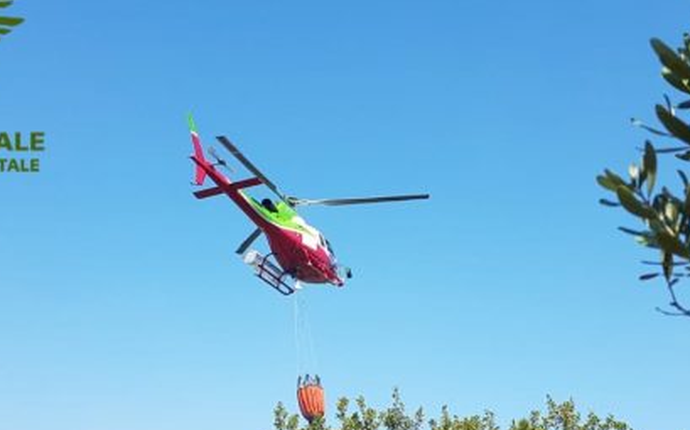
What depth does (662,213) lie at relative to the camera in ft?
13.8

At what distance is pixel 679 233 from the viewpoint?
4.18 meters

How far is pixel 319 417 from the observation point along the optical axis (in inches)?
1162

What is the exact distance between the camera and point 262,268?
3384 centimetres

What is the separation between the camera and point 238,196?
31.7 metres

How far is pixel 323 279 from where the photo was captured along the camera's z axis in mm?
35038

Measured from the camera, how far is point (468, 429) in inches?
1113

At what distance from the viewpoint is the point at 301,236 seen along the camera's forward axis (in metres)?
33.1

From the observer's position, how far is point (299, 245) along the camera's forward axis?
3310cm
